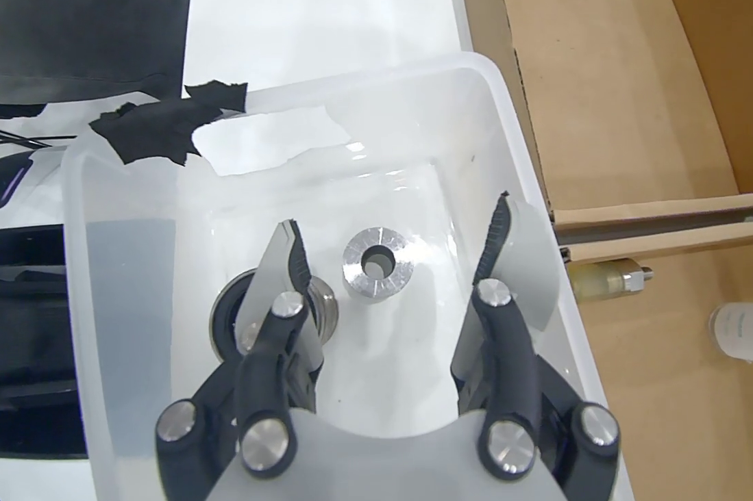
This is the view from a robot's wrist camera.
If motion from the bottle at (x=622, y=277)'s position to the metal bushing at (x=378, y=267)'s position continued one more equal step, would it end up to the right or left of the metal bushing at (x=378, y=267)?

left

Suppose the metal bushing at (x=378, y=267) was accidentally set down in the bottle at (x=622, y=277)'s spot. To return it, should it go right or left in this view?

left

